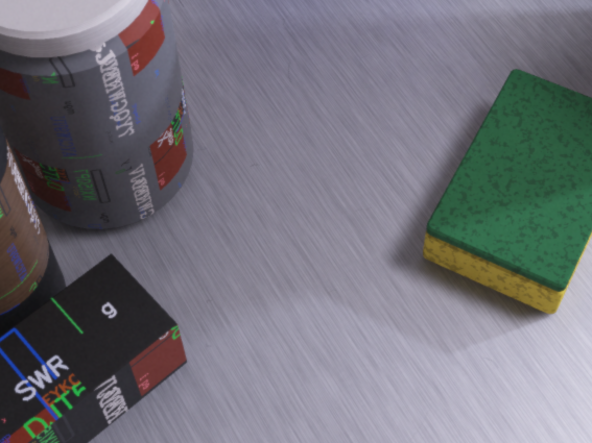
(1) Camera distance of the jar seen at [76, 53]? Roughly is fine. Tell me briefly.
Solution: The jar seen at [76, 53] sits about 44 centimetres away.
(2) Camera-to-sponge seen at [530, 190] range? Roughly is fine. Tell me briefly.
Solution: 52 centimetres, roughly.
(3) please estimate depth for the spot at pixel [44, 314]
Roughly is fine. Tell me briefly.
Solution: Roughly 48 centimetres from the viewpoint.
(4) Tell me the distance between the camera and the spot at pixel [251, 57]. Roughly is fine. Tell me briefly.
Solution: Depth: 60 centimetres.
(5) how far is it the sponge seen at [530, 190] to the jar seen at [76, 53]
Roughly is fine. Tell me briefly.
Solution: 21 centimetres or so.
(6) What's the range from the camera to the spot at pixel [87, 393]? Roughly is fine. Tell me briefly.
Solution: I'd say 46 centimetres.
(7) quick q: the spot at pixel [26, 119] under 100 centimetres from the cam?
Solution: yes
